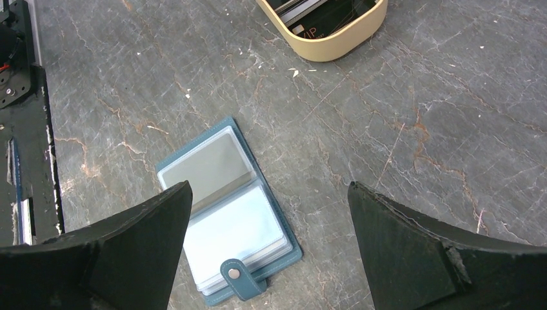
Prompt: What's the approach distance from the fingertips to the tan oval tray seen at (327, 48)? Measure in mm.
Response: 152 millimeters

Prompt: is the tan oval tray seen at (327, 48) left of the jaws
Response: no

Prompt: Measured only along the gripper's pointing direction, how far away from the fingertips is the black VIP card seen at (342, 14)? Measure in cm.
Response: 19.8 centimeters

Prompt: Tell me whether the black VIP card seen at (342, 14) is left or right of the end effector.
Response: right

